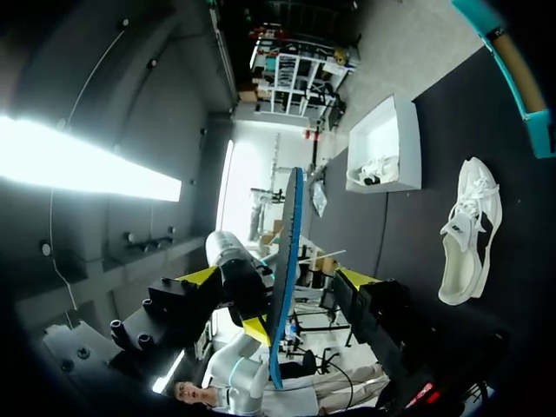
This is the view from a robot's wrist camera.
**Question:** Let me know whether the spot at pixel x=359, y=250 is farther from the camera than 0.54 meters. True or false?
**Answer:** True

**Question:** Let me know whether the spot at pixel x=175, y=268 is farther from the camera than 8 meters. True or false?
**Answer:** False

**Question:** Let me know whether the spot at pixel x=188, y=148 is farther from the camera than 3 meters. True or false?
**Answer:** True

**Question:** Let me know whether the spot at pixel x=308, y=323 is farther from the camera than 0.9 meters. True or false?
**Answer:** True

